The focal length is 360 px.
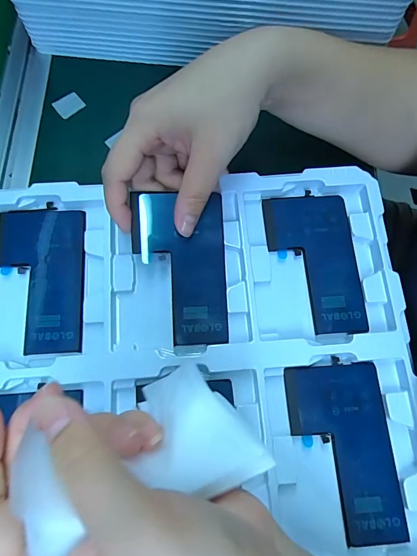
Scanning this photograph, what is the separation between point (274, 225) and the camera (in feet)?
0.930

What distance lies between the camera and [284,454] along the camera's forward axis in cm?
23.6

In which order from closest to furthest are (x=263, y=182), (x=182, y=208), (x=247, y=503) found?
(x=247, y=503) < (x=182, y=208) < (x=263, y=182)

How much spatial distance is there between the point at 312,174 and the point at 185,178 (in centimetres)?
11.1

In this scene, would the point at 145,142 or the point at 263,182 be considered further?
the point at 263,182

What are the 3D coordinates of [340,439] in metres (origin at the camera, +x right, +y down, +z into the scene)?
(0.088, 0.107, 0.240)

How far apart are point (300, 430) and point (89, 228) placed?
8.30 inches

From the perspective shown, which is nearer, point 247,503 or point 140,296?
point 247,503

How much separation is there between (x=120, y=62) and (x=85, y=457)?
1.157 feet

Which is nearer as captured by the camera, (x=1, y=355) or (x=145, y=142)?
(x=145, y=142)

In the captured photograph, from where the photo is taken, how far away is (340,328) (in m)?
0.262

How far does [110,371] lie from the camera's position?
0.243 m

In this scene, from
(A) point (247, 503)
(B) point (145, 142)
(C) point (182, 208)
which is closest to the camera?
(A) point (247, 503)

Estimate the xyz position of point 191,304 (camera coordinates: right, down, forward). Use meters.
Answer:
(-0.012, 0.019, 0.256)

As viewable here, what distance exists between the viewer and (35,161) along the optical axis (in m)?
0.321

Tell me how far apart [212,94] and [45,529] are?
218mm

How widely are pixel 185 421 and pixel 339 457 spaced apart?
127mm

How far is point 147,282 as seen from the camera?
0.265 metres

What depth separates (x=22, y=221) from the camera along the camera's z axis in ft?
0.913

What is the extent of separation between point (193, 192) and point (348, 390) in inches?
6.73

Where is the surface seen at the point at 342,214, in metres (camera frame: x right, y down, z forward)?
(0.105, -0.050, 0.284)

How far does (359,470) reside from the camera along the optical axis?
235 millimetres

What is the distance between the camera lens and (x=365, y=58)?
25.1 cm
